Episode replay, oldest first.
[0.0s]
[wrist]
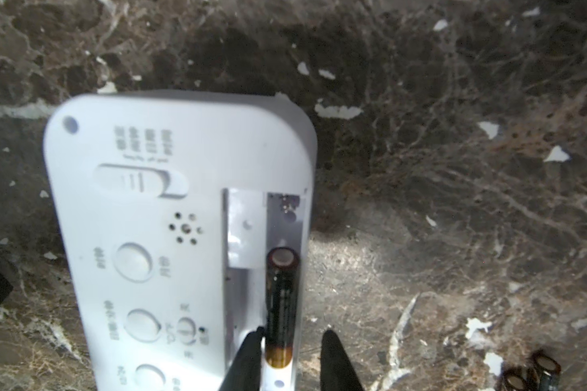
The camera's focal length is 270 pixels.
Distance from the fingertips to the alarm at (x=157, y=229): 5.7 cm.
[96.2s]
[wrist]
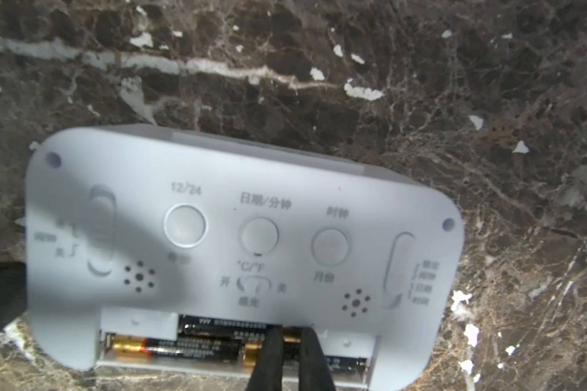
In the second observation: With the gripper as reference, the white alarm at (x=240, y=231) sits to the left.
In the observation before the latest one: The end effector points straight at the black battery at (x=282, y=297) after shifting 0.3 cm left and 2.4 cm up.
